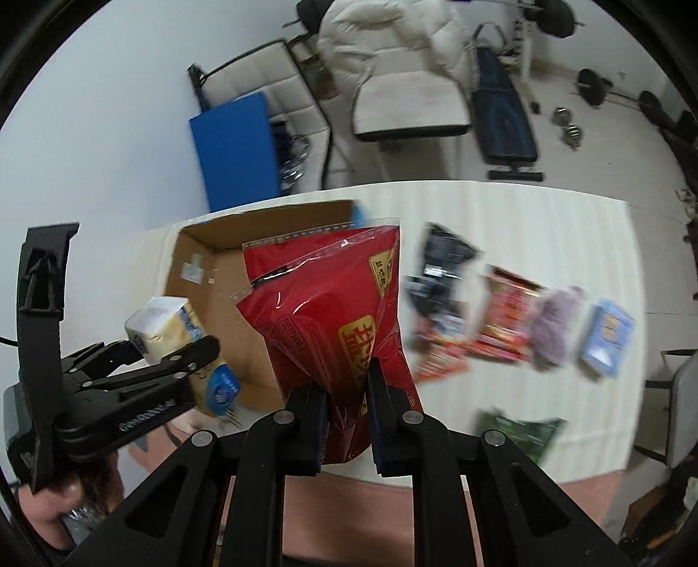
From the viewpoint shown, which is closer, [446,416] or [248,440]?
[248,440]

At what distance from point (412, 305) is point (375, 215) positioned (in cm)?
15.0

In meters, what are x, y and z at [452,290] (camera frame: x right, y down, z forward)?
(0.137, -0.009, 0.332)

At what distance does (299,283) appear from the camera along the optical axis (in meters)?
0.091

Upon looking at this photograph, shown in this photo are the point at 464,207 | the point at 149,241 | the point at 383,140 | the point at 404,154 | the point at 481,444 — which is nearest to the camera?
the point at 481,444

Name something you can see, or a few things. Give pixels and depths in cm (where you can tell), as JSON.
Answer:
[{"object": "red pouch", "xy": [336, 323], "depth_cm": 9.0}, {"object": "tissue pack", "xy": [609, 338]}, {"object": "counter", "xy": [524, 218], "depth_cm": 32.3}, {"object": "cloth", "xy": [556, 325], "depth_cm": 25.8}, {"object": "snack bags", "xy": [502, 319], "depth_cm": 30.0}]

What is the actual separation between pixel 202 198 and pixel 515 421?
1063mm

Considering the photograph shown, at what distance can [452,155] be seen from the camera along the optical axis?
1112mm

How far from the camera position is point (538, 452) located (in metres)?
0.244

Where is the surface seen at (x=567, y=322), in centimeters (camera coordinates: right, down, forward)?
(29.0, 3.4, 26.4)

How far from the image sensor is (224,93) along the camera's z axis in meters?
0.681

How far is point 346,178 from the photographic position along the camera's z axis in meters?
1.231

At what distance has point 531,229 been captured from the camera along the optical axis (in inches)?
12.50

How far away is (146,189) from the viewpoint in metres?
0.598

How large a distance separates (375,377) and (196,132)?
40.10 inches

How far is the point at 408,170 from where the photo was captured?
3.826 feet

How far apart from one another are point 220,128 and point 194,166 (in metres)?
0.163

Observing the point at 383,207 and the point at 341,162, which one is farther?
the point at 341,162
